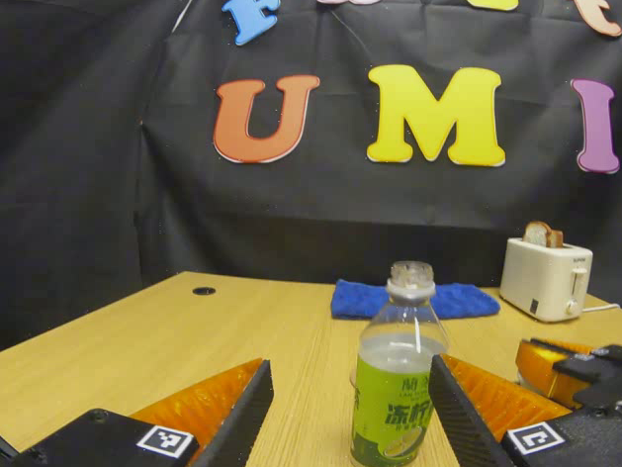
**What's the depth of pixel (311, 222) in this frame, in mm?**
around 721 mm

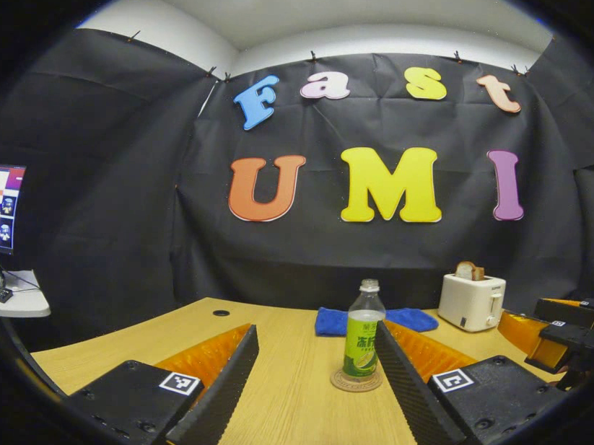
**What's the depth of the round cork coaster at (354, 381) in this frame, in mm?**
around 272 mm

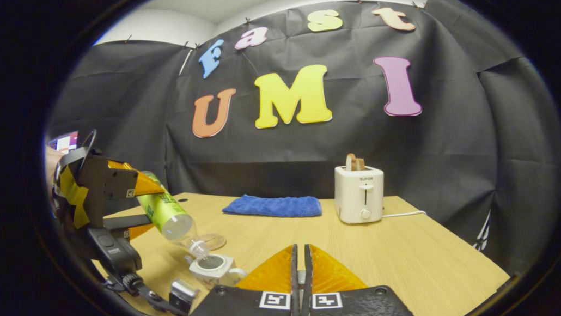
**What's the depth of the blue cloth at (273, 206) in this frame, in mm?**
around 593 mm

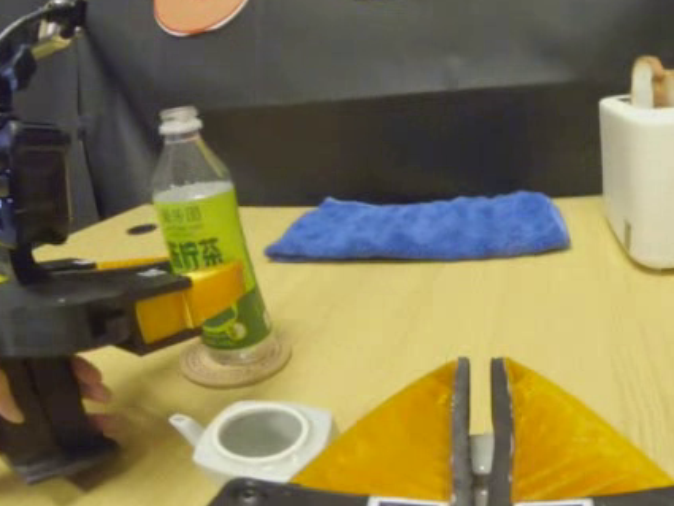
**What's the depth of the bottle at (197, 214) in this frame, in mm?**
around 325 mm

